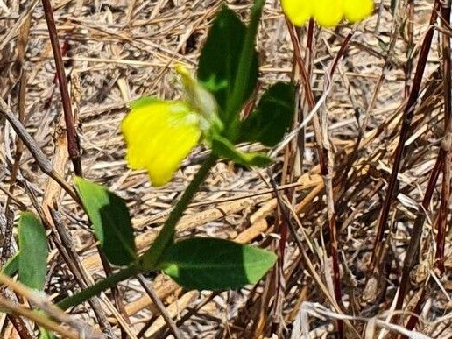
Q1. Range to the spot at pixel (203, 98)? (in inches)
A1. 8.4 in, roughly.

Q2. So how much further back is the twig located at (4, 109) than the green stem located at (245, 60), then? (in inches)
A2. About 1.7 in.

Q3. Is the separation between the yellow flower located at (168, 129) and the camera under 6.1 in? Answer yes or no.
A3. no

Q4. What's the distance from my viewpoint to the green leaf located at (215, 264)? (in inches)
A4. I'd say 9.1 in.

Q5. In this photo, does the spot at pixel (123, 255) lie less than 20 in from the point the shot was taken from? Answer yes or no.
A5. yes

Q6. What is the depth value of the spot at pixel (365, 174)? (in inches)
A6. Estimated at 12.6 in.

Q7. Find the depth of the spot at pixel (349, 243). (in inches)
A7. Roughly 13.6 in.

